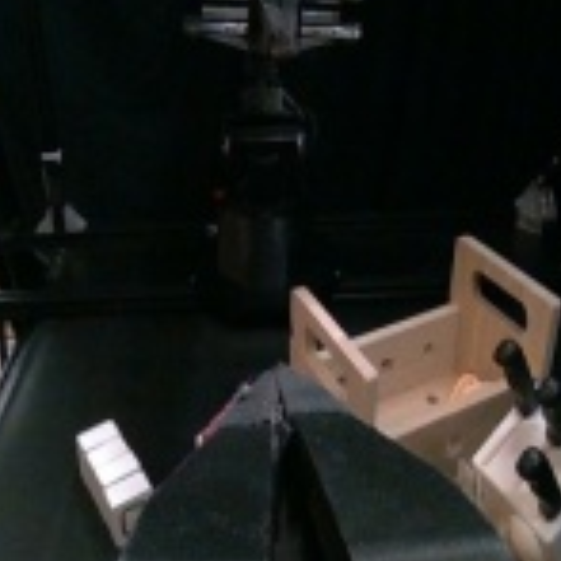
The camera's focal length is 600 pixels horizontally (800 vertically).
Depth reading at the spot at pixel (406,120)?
Somewhere near 87.8 centimeters.
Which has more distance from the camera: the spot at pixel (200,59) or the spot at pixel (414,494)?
Looks like the spot at pixel (200,59).
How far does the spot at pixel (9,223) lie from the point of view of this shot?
Roughly 89.5 centimeters.
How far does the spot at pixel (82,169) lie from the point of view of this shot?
Approximately 86.7 centimeters.
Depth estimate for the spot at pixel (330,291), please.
It's roughly 77.5 centimeters from the lens.
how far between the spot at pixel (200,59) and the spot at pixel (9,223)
Straight line: 34.9 centimeters.
